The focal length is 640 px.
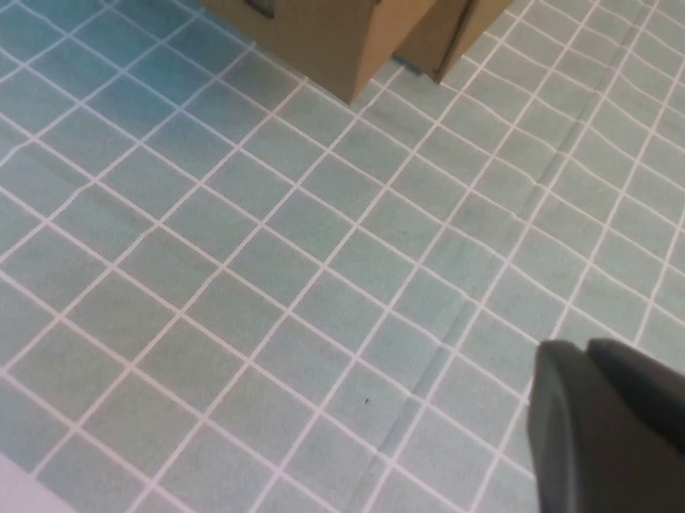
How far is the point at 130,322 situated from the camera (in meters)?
0.359

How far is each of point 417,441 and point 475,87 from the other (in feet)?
0.963

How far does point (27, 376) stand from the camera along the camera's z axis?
334 millimetres

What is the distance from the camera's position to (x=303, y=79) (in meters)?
0.479

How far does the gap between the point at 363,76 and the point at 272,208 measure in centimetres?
13.5

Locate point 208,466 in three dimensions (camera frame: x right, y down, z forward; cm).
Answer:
(-6.4, 10.3, 33.0)

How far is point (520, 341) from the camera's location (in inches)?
16.01

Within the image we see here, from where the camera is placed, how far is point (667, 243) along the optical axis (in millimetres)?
475

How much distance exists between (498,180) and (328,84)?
199mm

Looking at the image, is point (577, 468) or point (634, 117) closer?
point (577, 468)

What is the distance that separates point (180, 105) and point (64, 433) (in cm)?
22.9

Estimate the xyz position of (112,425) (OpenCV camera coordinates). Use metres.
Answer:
(-0.112, 0.083, 0.330)

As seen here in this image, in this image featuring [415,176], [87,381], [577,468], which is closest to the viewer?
[577,468]

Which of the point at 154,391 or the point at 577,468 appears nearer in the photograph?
the point at 577,468

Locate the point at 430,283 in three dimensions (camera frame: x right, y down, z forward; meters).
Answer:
(0.062, 0.013, 0.414)

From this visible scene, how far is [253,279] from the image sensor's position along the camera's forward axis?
1.274 ft

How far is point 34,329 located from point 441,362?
22.8 cm

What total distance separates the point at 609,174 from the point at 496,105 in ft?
0.333

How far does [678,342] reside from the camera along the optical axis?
1.418ft

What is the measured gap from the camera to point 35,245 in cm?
37.0

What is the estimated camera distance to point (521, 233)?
450 mm

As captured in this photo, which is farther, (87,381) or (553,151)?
(553,151)

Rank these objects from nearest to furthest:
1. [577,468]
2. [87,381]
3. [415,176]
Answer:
[577,468], [87,381], [415,176]
